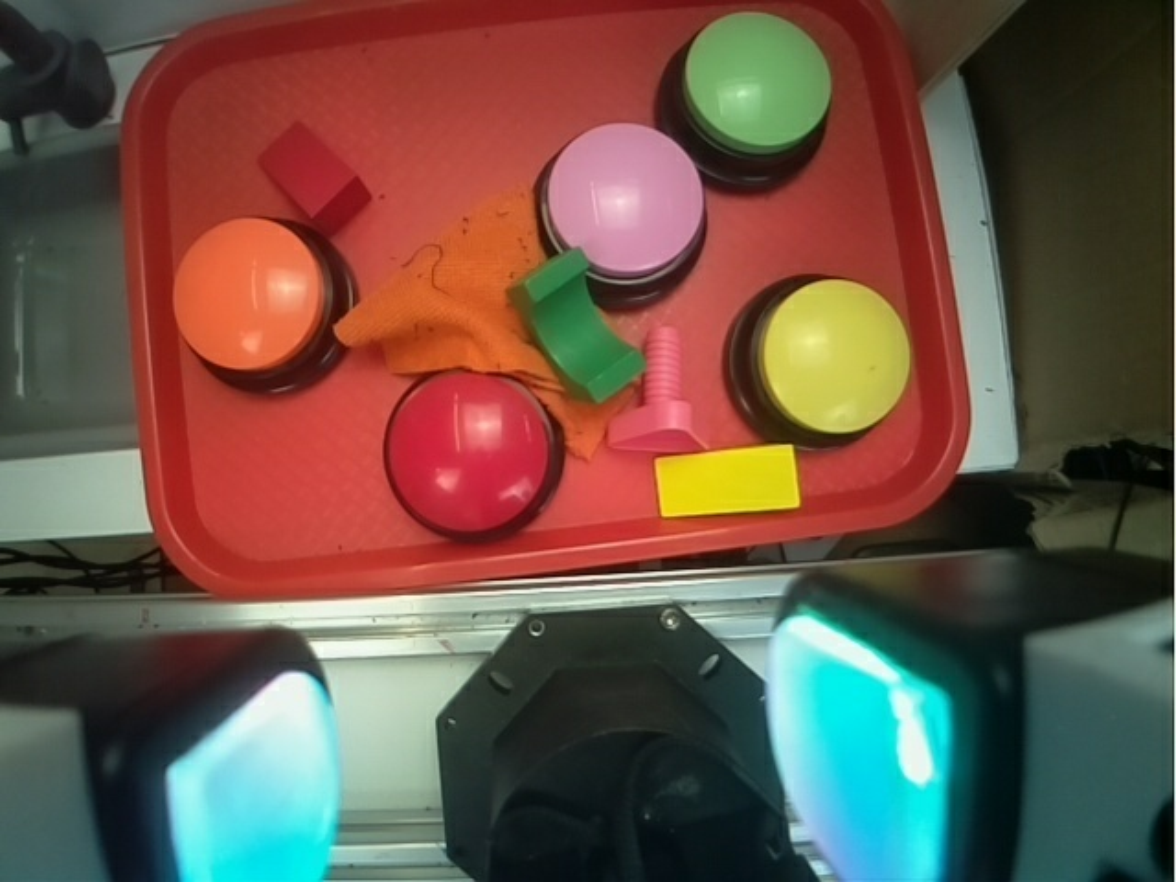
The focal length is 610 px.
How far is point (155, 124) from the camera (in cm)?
30.2
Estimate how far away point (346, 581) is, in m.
0.28
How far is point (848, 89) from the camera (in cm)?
31.6
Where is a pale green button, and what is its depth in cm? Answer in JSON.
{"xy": [754, 83], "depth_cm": 27.7}
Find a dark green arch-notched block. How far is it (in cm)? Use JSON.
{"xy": [574, 326], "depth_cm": 27.3}
